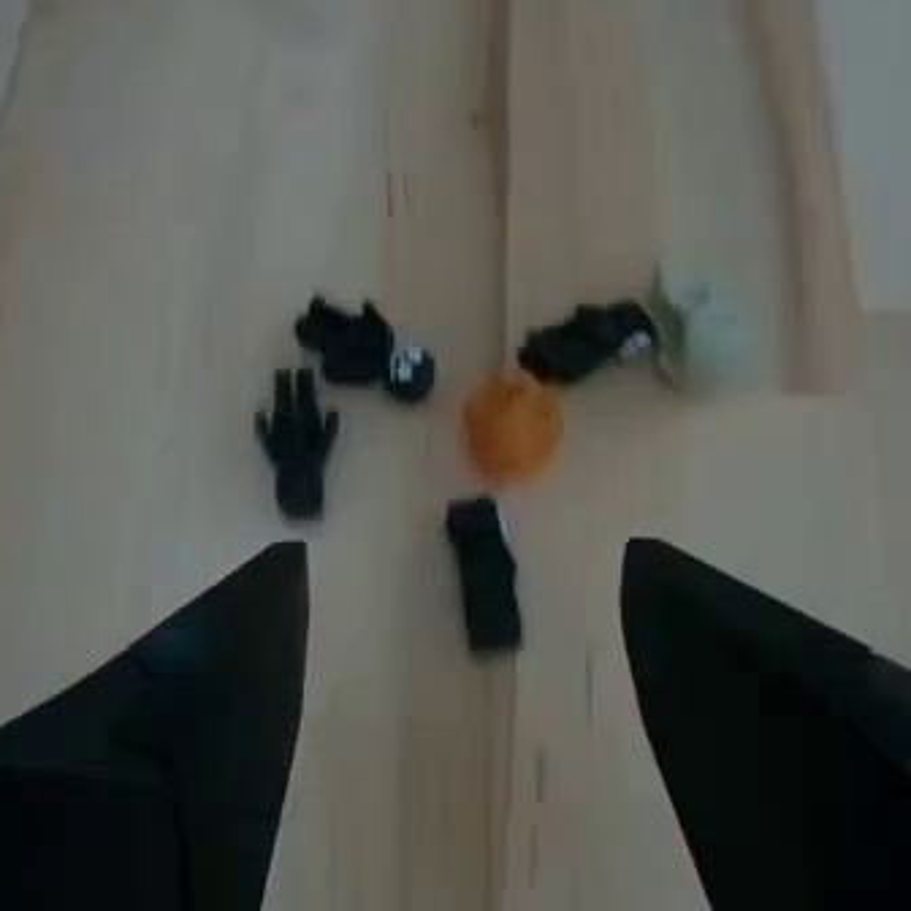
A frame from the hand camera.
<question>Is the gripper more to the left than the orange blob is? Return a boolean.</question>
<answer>True</answer>
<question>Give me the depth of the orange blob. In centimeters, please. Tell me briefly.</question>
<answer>The orange blob is at a depth of 20.2 cm.</answer>
